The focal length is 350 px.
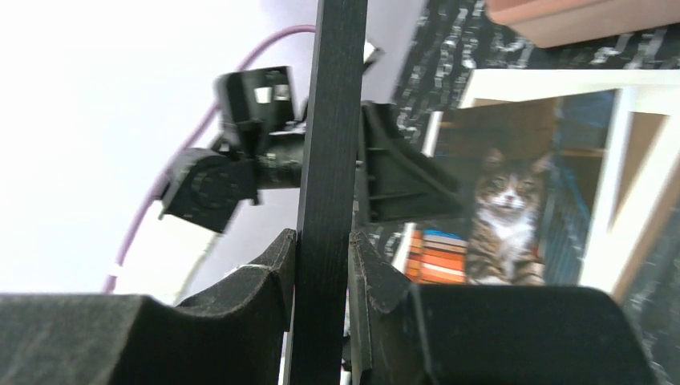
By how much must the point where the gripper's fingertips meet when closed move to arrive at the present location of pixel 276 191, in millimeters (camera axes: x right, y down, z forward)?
(-119, -27, 541)

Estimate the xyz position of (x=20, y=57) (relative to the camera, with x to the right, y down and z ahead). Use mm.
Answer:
(-427, -185, 460)

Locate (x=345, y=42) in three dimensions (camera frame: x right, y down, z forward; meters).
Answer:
(0.002, -0.066, 0.149)

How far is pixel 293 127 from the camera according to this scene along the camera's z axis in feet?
1.136

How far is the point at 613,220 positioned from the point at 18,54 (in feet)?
2.511

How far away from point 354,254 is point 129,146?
55.9 centimetres

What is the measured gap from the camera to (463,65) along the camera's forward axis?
0.611 m

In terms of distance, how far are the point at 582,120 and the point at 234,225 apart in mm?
578

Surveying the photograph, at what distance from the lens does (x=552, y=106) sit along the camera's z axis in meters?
0.467

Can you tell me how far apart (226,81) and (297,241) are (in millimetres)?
224

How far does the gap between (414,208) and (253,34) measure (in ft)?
1.549

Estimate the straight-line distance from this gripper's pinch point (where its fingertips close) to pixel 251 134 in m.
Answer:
0.208

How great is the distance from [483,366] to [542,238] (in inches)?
18.76

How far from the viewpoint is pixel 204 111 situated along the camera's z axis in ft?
1.927

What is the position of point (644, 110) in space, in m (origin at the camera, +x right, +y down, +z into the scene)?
(0.339, -0.096, 0.384)

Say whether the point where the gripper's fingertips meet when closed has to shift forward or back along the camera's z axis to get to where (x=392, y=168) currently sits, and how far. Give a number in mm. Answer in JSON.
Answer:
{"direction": "forward", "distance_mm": 134}

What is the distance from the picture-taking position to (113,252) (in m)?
0.573

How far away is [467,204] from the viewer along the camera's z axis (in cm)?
53.6

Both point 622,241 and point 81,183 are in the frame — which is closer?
point 622,241

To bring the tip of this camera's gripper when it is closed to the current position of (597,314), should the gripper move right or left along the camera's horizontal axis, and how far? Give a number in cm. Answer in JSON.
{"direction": "right", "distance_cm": 3.2}

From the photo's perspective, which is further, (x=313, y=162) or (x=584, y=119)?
(x=584, y=119)

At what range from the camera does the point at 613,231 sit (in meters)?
0.380

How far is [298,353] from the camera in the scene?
13.1cm

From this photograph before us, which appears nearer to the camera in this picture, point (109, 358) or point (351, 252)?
point (109, 358)

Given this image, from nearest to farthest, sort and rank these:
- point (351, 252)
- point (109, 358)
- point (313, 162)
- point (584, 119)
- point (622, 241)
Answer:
point (109, 358) < point (351, 252) < point (313, 162) < point (622, 241) < point (584, 119)

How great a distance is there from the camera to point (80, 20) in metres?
0.479

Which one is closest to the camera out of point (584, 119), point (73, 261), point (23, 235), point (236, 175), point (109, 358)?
point (109, 358)
